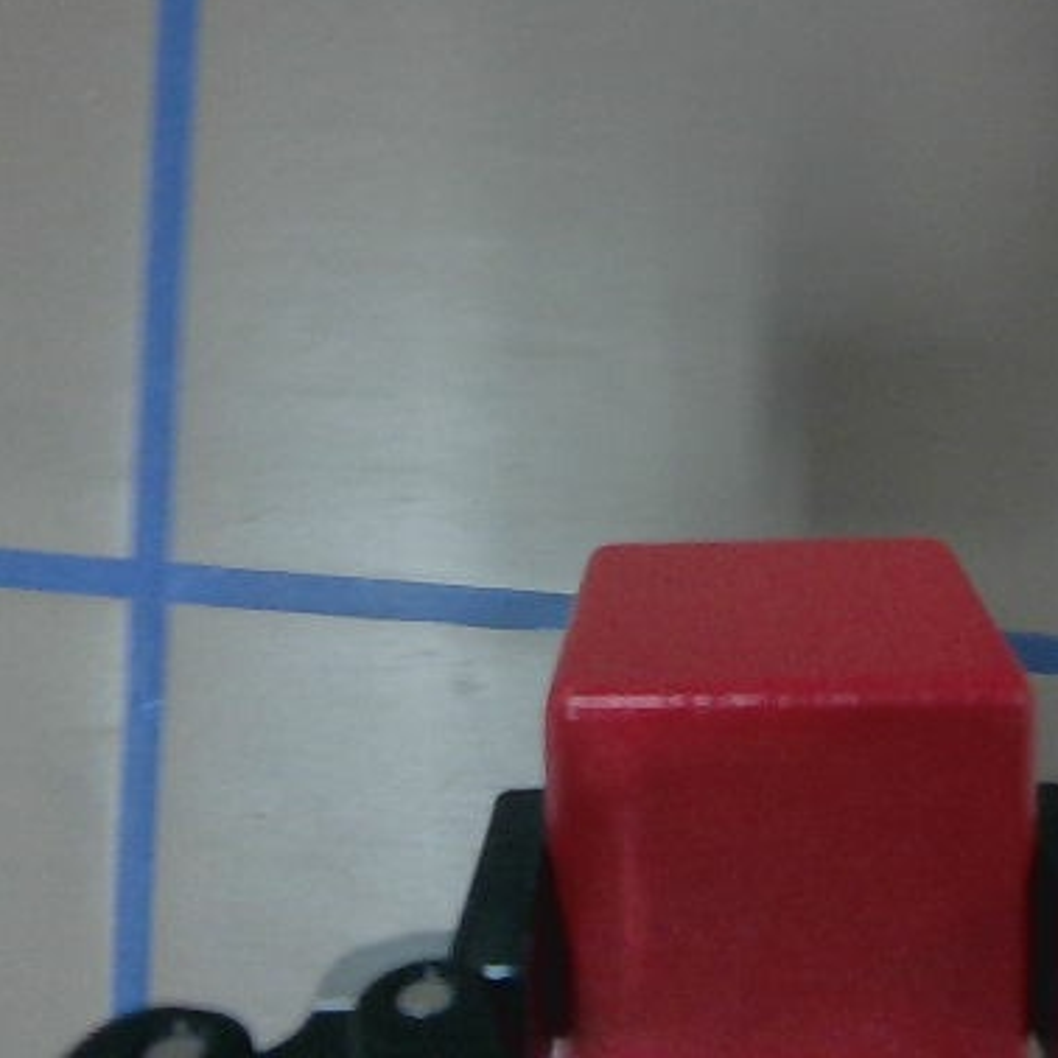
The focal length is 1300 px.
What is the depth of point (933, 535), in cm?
30.8
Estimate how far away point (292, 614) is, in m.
0.32
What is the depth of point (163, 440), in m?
0.31
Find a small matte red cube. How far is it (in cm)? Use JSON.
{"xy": [790, 799], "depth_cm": 13.3}
